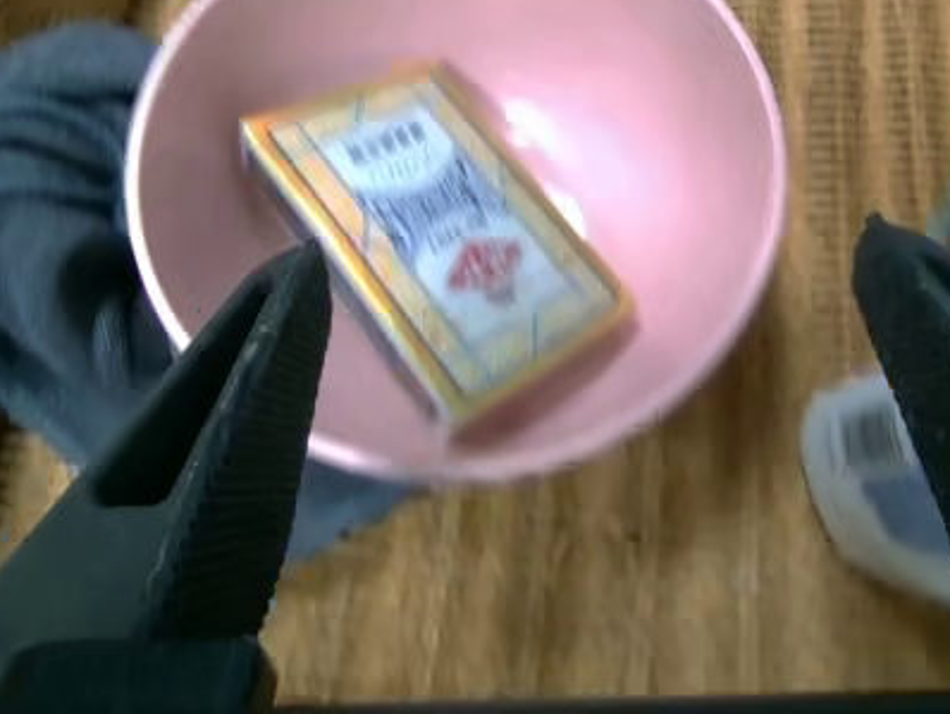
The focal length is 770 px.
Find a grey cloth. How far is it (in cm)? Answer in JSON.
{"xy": [15, 216], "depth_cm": 19.2}
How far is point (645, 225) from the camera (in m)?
0.230
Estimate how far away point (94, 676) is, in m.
0.062
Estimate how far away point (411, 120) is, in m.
0.219
